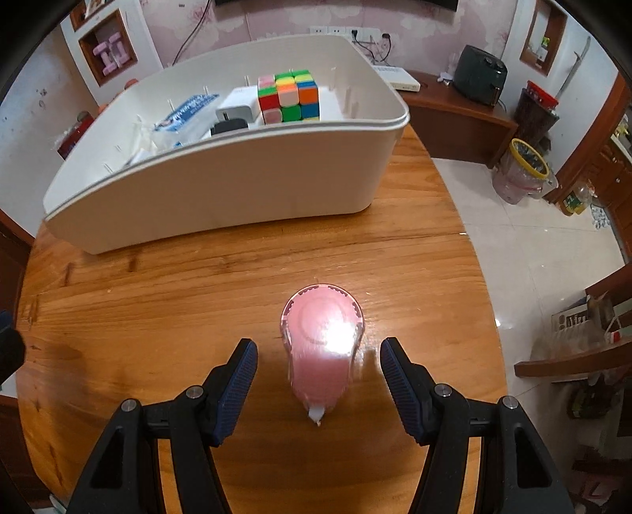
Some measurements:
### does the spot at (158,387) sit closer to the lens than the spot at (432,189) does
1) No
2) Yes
2

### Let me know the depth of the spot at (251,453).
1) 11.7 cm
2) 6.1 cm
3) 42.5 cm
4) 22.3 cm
1

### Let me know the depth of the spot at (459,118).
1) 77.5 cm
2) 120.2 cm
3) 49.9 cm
1

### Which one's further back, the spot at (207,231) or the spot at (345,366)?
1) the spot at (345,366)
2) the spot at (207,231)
2

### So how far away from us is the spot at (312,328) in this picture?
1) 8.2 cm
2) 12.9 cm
2

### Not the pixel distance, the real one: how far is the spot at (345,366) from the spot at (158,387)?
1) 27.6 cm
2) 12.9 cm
2

